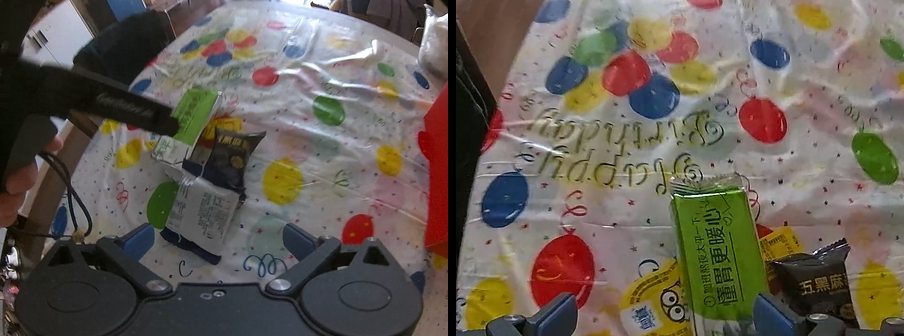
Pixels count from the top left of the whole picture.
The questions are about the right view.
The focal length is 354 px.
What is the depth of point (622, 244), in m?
0.228
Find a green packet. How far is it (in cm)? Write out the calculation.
Position in the image: (719, 251)
Opposite edges: (683, 283), (765, 269)
Size in the image = √((765 - 683)² + (283 - 269)²) = 83 px
True size ≈ 4.6 cm
Distance from the camera = focal length × true size / size in the image = 354 × 4.6 / 83 = 19.6 cm
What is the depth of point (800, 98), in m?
0.283
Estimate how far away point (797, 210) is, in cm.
23.8
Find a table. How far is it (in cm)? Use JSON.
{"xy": [811, 56], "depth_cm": 30.9}
